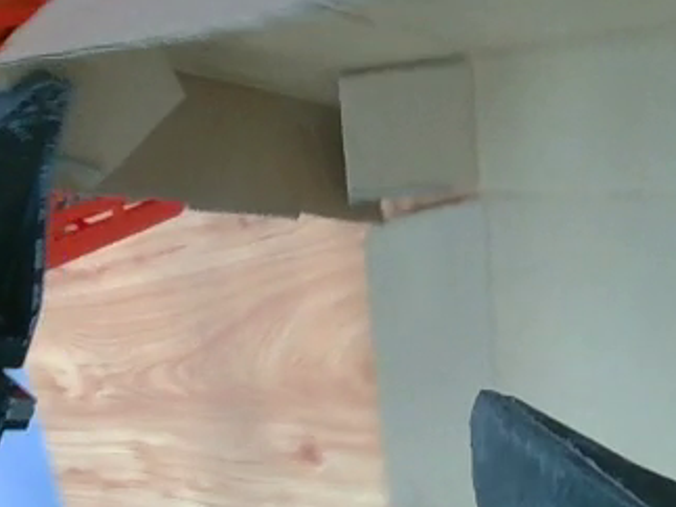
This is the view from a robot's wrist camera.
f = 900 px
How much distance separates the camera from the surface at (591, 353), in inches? Around 15.5 in.
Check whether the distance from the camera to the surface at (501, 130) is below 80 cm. Yes
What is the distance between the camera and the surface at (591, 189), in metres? It's roughly 0.380 m from the lens.
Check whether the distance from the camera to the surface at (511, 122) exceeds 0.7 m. No
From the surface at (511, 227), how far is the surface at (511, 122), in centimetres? Looks like 4.5 cm.
